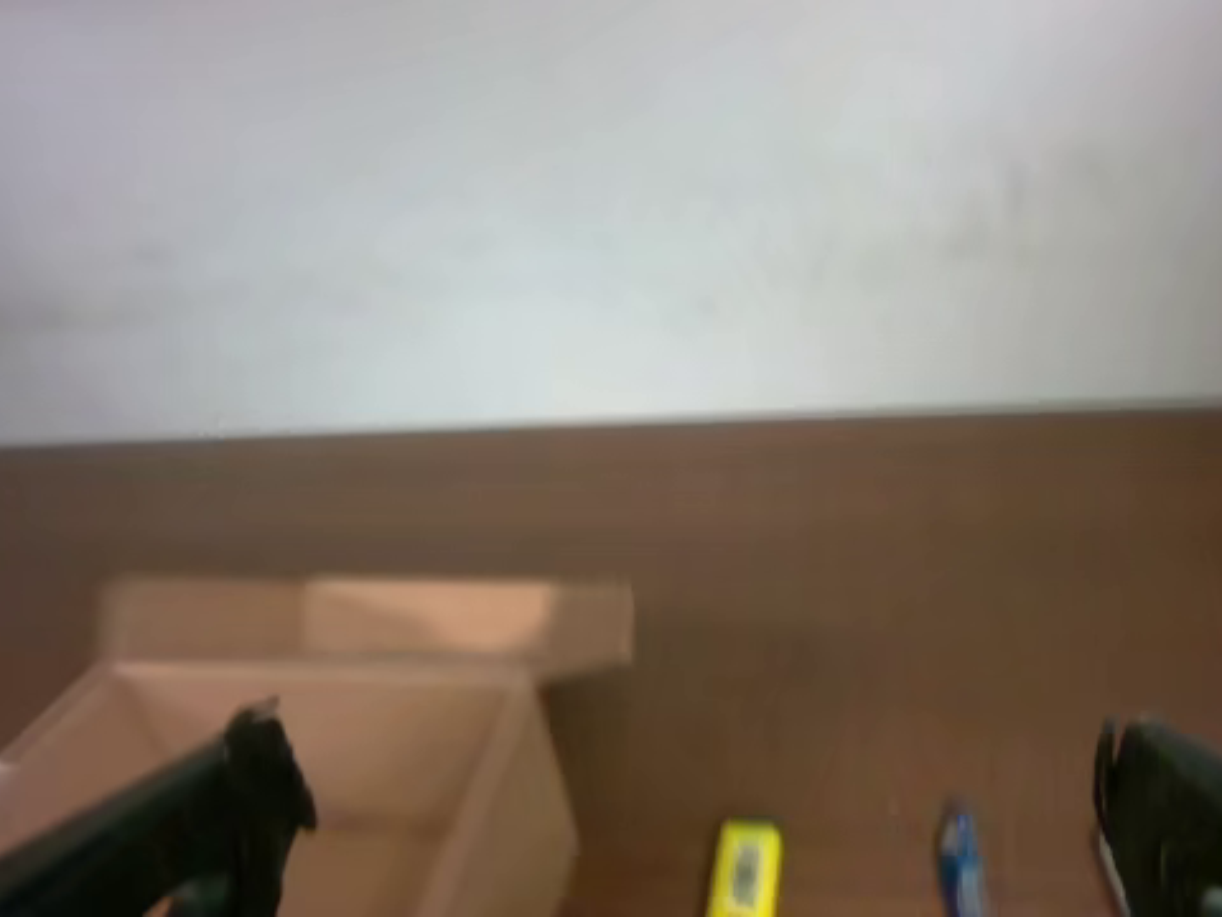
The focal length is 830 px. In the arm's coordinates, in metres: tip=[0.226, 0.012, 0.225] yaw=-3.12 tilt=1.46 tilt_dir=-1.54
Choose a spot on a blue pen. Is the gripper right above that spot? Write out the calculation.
Blue pen: pixel (958, 839)
Spot straight below the gripper: below the picture
Error right in the picture ≈ 0.081 m
Error up in the picture ≈ 0.148 m
Picture right, in the arm's axes = (cos(yaw), sin(yaw)) = (cos(-3.12), sin(-3.12)) = (-1.000, -0.022)
Picture up, in the arm's axes = (-sin(yaw), cos(yaw)) = (0.022, -1.000)
Move = error right × picture right + error up × picture up = 0.081 × (-1.000, -0.022) + 0.148 × (0.022, -1.000) = (-0.078, -0.150) m
New position = tip + move = (0.226, 0.012) + (-0.078, -0.150) = (0.148, -0.138) m
Distance to move = √((-0.078)² + (-0.150)²) = 0.169 m
Lined up (within 0.02 m)? 0.169 ≥ 0.02, so no
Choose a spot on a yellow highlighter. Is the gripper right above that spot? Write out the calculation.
Yellow highlighter: pixel (749, 836)
Spot straight below the gripper: below the picture
Error right in the picture ≈ -0.005 m
Error up in the picture ≈ 0.149 m
Picture right, in the arm's axes = (cos(yaw), sin(yaw)) = (cos(-3.12), sin(-3.12)) = (-1.000, -0.022)
Picture up, in the arm's axes = (-sin(yaw), cos(yaw)) = (0.022, -1.000)
Move = error right × picture right + error up × picture up = -0.005 × (-1.000, -0.022) + 0.149 × (0.022, -1.000) = (0.008, -0.149) m
New position = tip + move = (0.226, 0.012) + (0.008, -0.149) = (0.234, -0.137) m
Distance to move = √(0.008² + (-0.149)²) = 0.149 m
Lined up (within 0.02 m)? 0.149 ≥ 0.02, so no
